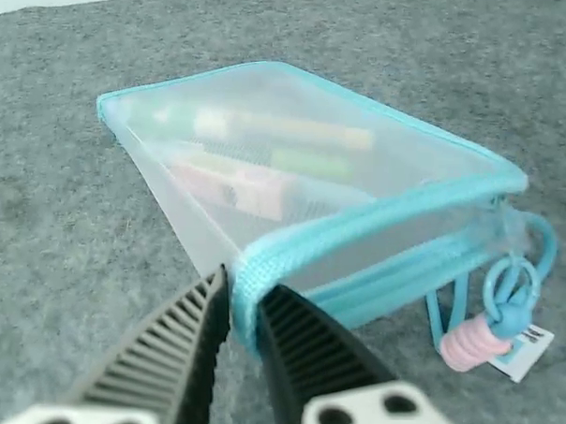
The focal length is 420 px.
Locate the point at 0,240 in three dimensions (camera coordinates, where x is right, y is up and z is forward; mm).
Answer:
(-148, -15, 222)

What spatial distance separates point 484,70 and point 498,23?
0.211 feet

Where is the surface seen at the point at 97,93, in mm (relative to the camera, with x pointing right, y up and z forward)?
(-128, 82, 292)

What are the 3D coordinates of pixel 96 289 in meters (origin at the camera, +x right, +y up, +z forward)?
(-0.091, -0.038, 0.206)

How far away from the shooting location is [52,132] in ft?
0.883

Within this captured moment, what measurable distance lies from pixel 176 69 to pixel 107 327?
19.4 centimetres

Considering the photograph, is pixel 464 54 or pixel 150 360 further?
pixel 464 54

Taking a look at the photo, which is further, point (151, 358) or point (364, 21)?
point (364, 21)

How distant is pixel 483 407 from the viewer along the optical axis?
0.176 m

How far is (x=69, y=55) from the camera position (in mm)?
316

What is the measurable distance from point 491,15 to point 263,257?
1.158 feet

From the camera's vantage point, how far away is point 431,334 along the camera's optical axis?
19.4cm

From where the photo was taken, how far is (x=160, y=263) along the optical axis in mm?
215

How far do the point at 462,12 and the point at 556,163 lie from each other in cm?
16.5

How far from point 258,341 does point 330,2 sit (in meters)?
0.338

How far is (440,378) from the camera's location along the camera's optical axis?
0.182 meters

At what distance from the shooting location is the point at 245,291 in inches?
4.08

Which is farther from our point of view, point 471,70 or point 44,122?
point 471,70

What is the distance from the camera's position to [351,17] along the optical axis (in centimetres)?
35.1

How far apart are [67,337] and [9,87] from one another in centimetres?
19.9

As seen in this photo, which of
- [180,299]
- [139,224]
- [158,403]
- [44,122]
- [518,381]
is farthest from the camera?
[44,122]

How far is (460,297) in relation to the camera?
0.640 feet

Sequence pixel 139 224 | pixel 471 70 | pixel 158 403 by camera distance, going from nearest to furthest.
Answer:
pixel 158 403, pixel 139 224, pixel 471 70
